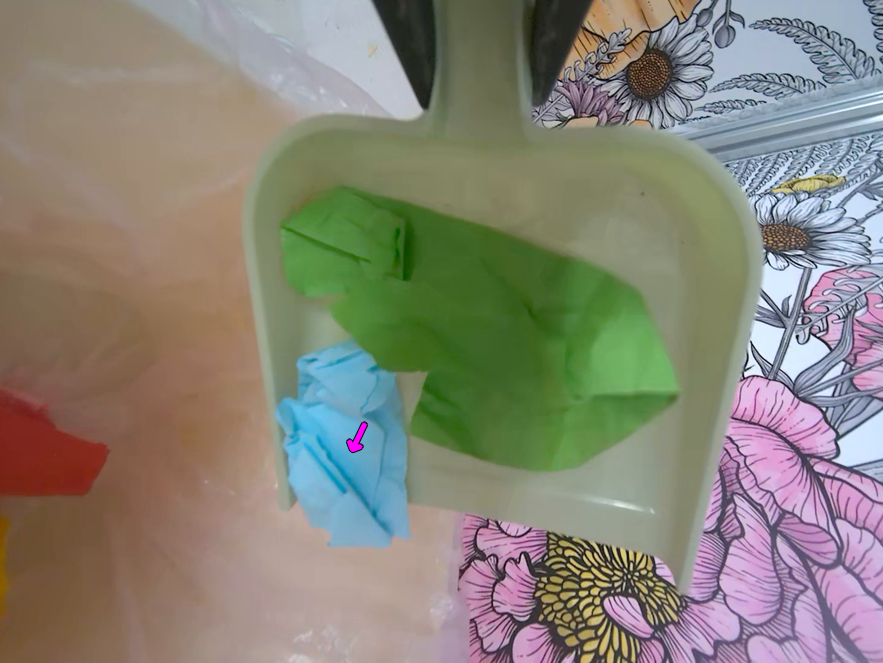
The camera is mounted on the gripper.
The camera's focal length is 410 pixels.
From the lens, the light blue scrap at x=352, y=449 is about 5.0 inches away.
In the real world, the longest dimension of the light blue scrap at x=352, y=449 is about 2.3 inches.
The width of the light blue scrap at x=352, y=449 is 1.4 inches.
